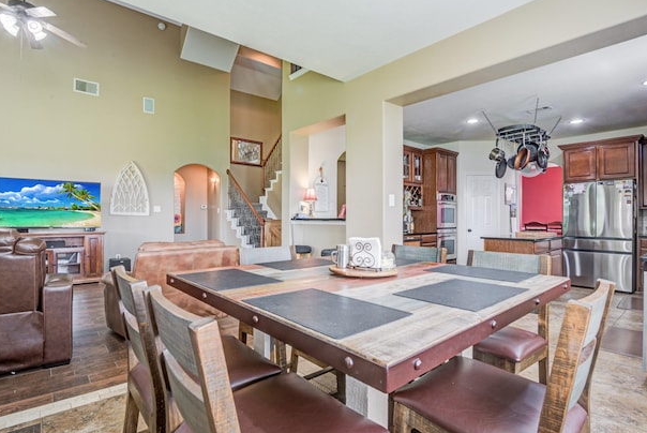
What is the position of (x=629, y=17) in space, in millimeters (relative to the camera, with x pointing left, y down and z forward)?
(-1977, -1284, 2203)

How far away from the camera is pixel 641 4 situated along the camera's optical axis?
7.10ft

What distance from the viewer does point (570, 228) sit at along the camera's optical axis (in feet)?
19.2

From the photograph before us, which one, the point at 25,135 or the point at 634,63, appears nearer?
the point at 634,63

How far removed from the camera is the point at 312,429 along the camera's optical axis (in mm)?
957

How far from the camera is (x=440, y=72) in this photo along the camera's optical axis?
3213 millimetres

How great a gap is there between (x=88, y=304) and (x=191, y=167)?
5.28 metres

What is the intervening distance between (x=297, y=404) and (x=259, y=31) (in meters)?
3.14

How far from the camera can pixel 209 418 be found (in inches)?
27.9

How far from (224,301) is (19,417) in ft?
5.41

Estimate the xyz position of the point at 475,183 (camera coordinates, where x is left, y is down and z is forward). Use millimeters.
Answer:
(-3369, -725, 7531)

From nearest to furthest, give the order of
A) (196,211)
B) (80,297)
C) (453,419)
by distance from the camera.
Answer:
(453,419)
(80,297)
(196,211)

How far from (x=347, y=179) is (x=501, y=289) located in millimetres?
2926

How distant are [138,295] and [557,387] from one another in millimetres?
1197

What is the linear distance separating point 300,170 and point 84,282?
4123mm

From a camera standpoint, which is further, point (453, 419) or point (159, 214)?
point (159, 214)

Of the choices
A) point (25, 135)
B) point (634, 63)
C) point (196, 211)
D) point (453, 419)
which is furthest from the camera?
point (196, 211)

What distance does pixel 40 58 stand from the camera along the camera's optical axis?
5.81 metres

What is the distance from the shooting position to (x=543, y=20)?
8.43 feet

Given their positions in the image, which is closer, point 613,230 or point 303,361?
point 303,361

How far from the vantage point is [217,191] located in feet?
27.5

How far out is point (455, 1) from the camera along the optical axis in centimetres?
263

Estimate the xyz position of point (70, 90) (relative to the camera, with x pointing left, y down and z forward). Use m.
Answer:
(4.59, -2.28, 6.07)
